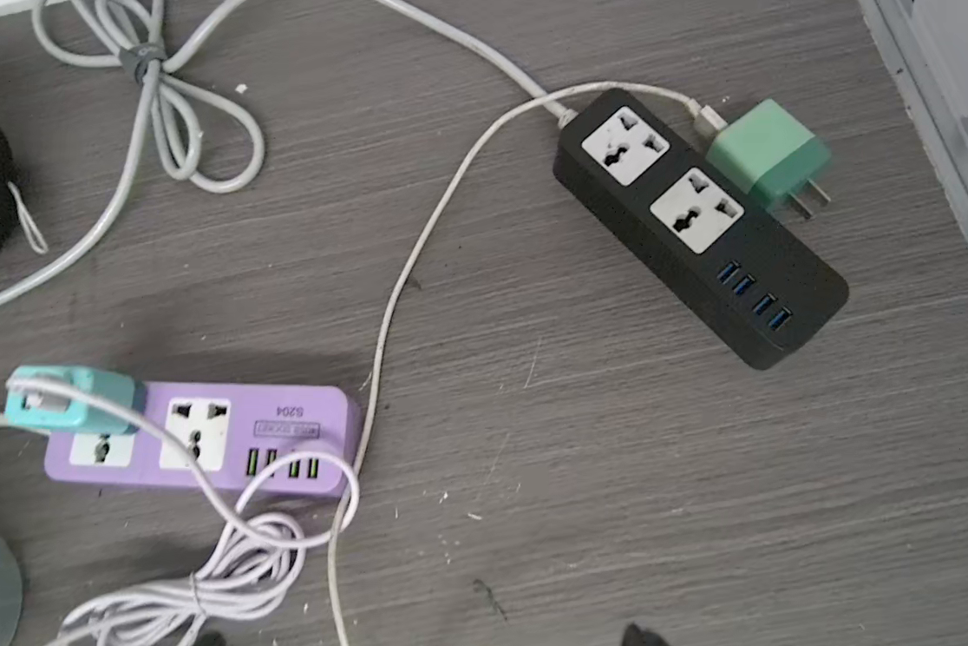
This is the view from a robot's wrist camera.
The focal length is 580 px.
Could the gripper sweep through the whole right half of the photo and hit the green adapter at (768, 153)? Yes.
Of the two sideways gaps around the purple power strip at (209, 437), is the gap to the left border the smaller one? Yes.
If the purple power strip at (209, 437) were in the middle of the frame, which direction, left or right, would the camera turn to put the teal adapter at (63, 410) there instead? Left.
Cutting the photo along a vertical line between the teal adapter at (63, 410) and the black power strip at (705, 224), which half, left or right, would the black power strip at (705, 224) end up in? Right.
